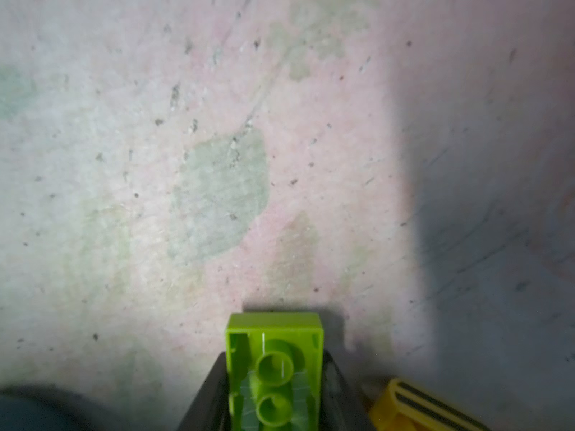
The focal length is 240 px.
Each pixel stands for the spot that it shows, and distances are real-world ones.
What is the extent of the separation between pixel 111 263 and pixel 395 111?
10.8 centimetres

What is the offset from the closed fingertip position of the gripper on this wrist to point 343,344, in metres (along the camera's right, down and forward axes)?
(0.029, -0.008, 0.002)

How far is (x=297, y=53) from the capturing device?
0.249 feet

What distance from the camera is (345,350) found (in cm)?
9.4

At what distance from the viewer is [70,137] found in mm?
75

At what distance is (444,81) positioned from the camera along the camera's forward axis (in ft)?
0.26

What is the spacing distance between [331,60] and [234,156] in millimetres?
40

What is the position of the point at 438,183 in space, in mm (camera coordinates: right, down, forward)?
(50, -10, 85)

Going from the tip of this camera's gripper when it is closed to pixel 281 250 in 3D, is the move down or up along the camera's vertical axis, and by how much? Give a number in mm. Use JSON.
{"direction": "up", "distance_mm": 42}

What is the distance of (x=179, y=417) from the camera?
3.75 inches

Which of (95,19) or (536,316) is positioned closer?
(95,19)

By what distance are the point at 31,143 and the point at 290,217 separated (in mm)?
89

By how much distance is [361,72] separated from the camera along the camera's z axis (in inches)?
3.07

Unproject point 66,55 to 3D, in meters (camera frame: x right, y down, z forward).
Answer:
(-0.068, -0.046, 0.071)

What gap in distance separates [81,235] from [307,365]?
3.49 inches

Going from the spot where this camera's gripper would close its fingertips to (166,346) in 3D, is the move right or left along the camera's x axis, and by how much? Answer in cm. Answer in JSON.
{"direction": "left", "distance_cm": 3.9}

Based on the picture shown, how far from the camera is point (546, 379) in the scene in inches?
4.01

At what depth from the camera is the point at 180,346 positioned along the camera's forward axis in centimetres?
8.9

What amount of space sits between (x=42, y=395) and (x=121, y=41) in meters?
0.13

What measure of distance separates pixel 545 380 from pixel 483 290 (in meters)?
0.05

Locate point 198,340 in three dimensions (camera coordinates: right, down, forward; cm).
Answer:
(-3.5, 4.5, 8.9)

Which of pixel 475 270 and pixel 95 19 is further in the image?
pixel 475 270

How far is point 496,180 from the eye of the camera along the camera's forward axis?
0.283 ft

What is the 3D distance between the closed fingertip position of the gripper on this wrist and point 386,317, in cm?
4.8
